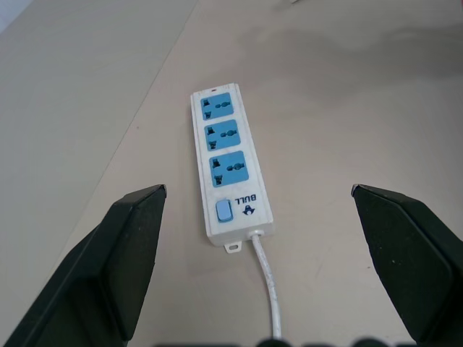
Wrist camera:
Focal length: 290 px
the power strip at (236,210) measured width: 0.056 m
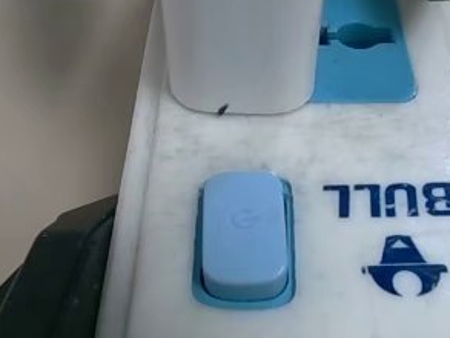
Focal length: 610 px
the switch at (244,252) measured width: 0.011 m
